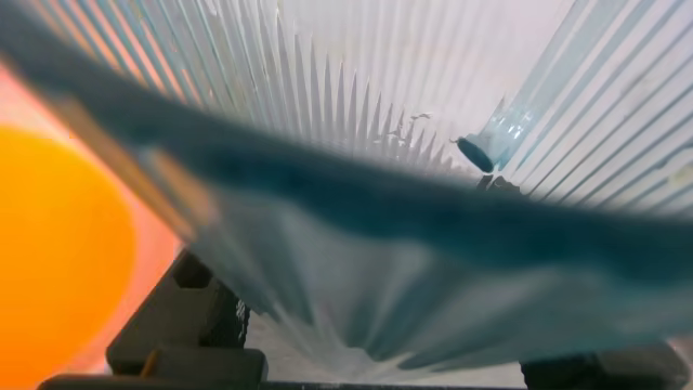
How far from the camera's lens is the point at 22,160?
16.6 cm

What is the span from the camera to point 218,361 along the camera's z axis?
6.2cm

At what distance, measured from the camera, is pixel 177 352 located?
0.204ft

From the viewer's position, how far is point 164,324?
0.069m

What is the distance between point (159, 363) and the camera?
6.0cm

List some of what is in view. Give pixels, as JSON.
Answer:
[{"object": "cup", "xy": [391, 163]}, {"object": "pink bowl", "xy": [149, 238]}, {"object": "orange liquid", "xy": [54, 260]}]
